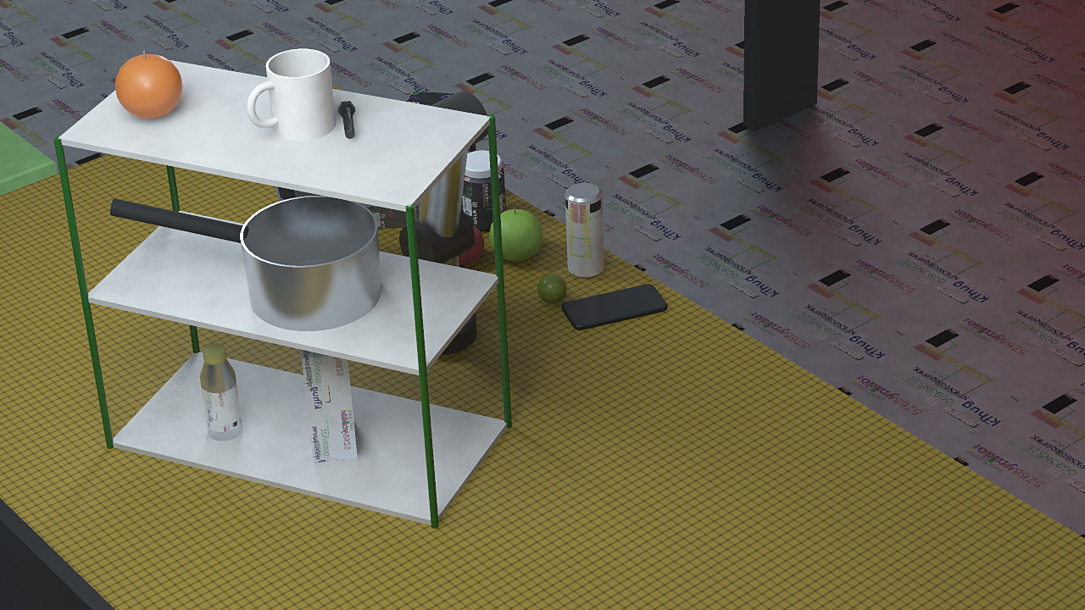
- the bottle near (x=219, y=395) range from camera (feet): 10.0
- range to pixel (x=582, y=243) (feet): 11.0
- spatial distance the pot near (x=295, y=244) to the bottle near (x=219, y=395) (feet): 0.7
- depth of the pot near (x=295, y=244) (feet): 9.8
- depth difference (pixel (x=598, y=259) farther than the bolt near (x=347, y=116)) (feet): 1.8
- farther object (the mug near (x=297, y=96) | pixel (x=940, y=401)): pixel (x=940, y=401)
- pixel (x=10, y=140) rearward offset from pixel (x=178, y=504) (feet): 4.1
